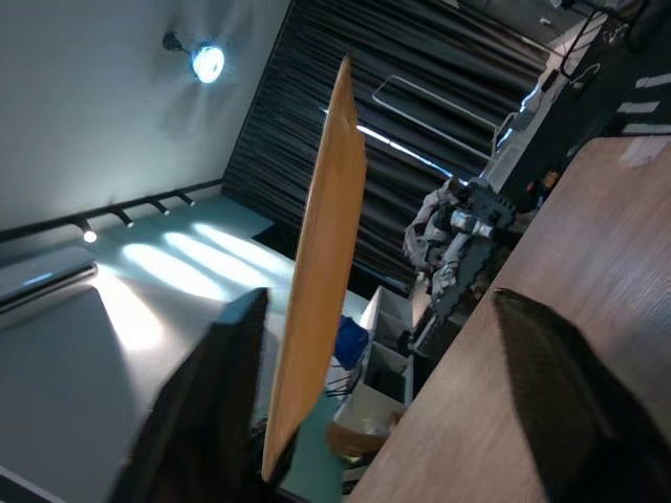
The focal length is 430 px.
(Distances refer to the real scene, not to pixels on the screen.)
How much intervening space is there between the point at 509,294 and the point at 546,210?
43.7 centimetres

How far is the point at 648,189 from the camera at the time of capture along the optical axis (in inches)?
12.51

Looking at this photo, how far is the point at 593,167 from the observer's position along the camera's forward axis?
0.432 meters

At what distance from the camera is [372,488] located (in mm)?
538

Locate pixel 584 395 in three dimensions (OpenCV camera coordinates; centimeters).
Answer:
(4.1, 2.4, 7.1)

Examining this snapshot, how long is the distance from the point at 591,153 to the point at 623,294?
0.242 m

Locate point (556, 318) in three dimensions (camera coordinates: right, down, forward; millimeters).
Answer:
(46, 15, 90)

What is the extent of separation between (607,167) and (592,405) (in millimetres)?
408

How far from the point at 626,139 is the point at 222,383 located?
450 mm

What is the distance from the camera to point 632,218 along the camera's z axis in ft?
1.038

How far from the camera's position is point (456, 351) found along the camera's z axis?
1.770ft

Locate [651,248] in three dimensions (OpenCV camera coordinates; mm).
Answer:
(203, 1, 277)

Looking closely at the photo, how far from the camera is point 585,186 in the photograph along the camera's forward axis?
427 millimetres

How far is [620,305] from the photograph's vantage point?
27.4cm

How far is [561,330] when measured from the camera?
3.28 inches

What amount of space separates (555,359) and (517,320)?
0.058 feet

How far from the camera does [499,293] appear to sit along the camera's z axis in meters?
0.112

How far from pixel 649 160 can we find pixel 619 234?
7.1 cm
